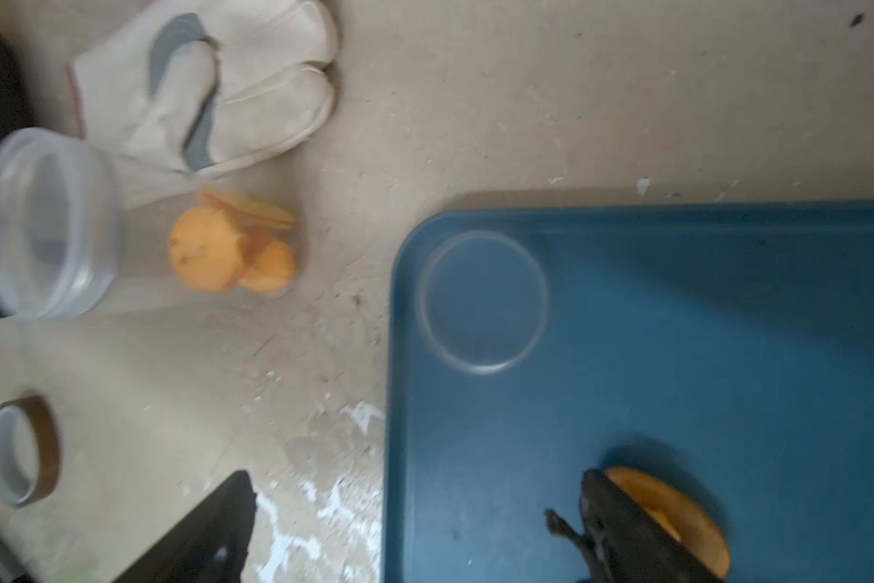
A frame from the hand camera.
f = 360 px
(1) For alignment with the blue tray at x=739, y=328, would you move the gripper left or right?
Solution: right
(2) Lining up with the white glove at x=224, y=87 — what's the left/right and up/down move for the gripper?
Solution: left 5.1 inches; up 3.6 inches
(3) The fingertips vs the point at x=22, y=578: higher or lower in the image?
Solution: higher
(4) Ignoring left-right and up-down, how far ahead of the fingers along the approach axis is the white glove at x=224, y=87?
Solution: about 8.1 inches
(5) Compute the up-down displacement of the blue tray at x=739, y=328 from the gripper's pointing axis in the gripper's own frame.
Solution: up 0.3 inches
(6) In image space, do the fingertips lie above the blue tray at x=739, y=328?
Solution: no
